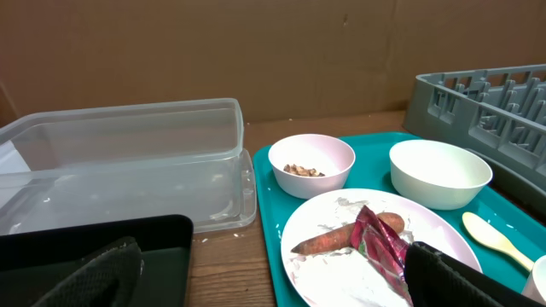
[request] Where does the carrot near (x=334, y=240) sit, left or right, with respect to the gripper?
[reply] right
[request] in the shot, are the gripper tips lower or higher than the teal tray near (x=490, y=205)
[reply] lower
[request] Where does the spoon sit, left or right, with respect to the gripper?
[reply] right
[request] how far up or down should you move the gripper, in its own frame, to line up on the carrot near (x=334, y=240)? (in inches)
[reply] 5.3 inches down
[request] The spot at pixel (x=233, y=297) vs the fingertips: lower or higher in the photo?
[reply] lower
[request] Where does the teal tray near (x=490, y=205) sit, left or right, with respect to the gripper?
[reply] right
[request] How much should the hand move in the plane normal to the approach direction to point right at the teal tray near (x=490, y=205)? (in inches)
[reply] 10.8 inches right; 5.5 inches down
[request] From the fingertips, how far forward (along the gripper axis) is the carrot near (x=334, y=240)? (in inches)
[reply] approximately 5.9 inches
